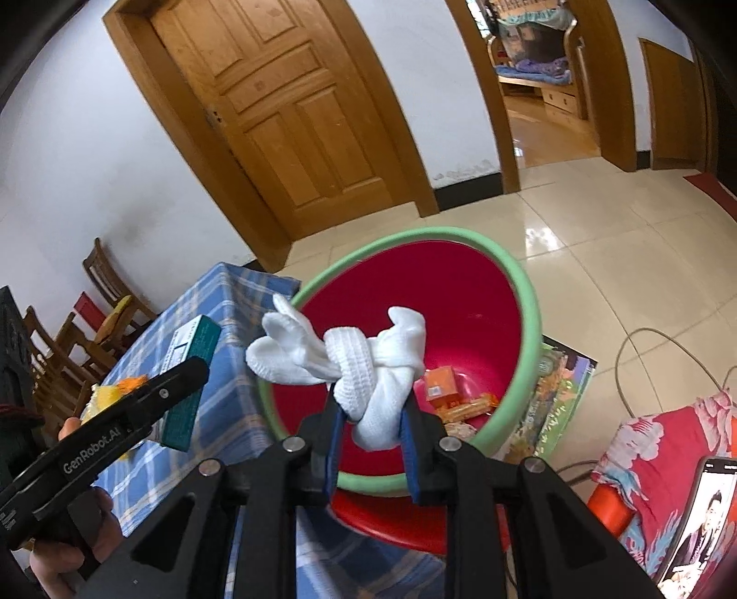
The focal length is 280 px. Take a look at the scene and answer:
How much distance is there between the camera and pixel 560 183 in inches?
42.42

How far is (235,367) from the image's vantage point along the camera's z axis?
23.2 centimetres

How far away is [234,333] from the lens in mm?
277

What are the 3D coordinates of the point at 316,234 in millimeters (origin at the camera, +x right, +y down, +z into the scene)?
(-312, -504, 1593)

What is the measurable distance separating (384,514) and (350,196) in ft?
4.919

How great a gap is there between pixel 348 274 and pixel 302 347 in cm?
21.2

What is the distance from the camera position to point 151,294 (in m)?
1.586

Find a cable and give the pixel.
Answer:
[617,363]

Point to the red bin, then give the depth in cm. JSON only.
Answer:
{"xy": [461, 295], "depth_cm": 29.5}

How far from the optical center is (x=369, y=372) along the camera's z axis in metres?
0.109

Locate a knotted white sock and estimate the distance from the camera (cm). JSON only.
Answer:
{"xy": [369, 364], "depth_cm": 11.1}

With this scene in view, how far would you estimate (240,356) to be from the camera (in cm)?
24.6

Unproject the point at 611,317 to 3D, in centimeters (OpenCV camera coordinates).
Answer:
(71.3, -0.8, 60.5)

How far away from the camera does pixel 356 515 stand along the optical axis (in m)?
0.168

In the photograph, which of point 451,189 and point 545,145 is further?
point 545,145

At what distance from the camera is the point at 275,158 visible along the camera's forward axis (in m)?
1.258

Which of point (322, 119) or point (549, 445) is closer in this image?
point (549, 445)

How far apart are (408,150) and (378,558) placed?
4.139ft

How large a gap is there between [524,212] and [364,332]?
108.1cm

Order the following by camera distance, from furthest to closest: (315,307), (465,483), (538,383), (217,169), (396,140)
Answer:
(217,169) > (396,140) > (538,383) > (315,307) > (465,483)
